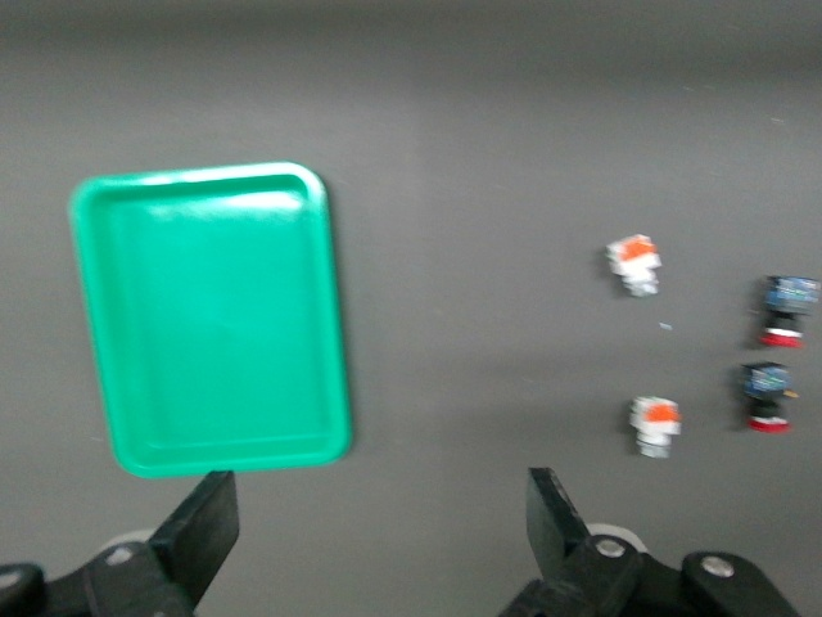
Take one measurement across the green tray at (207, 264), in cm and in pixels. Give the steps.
Physical span ≈ 26.8 cm
Edges: (91, 332), (337, 308)
Apparent span = √((337 − 91)² + (332 − 308)²) = 247 px
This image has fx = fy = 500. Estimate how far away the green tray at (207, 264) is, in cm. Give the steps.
Depth = focal length × physical span ÷ apparent span = 500 × 26.8 ÷ 247 = 54.3 cm
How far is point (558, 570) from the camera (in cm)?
11.2
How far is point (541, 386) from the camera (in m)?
0.58
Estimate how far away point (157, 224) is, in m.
0.55
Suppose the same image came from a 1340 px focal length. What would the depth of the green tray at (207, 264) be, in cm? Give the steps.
Depth = focal length × physical span ÷ apparent span = 1340 × 26.8 ÷ 247 = 145.4 cm
